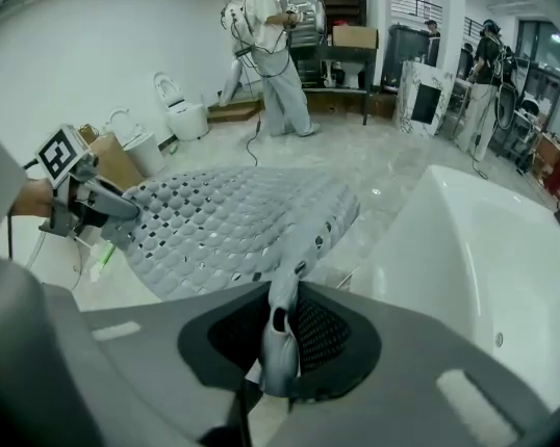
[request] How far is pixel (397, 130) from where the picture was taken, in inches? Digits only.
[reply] 53.8
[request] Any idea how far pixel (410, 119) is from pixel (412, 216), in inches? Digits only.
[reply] 75.0
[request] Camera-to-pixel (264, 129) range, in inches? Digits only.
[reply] 64.1
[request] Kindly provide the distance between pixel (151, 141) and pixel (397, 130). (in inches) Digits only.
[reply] 106.2
